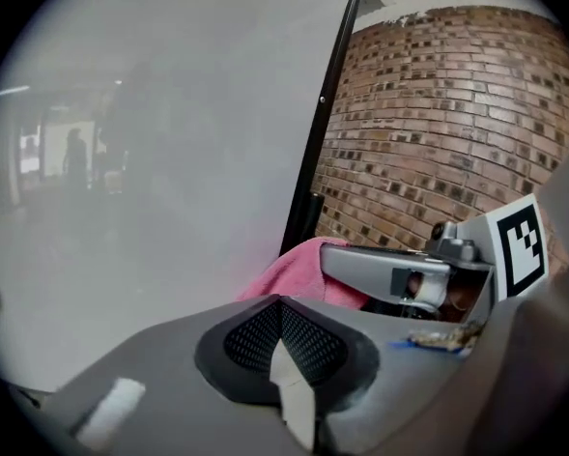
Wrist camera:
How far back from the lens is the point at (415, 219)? roughly 47.7 centimeters
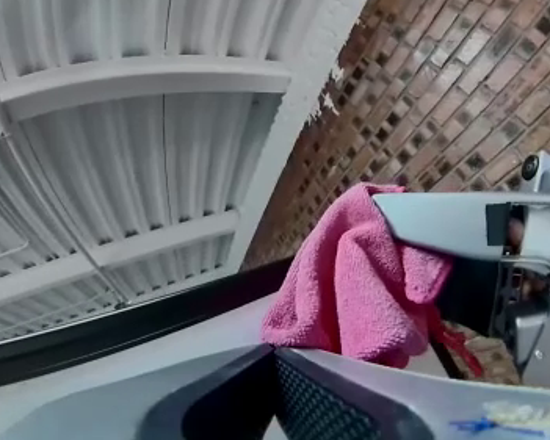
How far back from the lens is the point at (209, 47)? roughly 99.8 centimeters
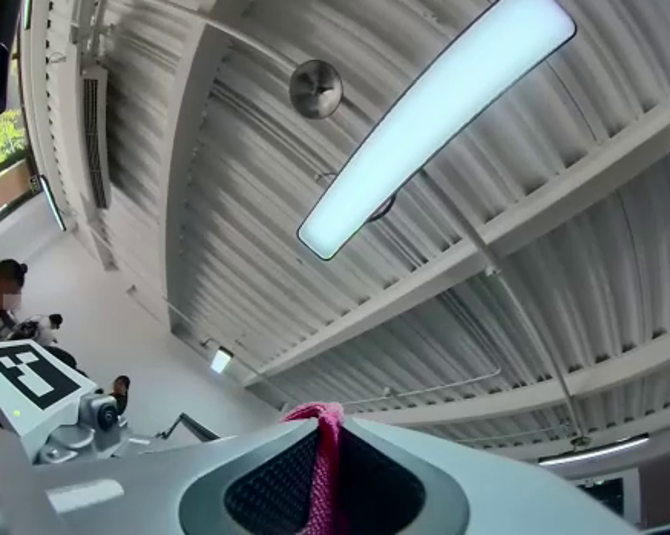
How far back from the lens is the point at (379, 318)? roughly 140.9 centimeters
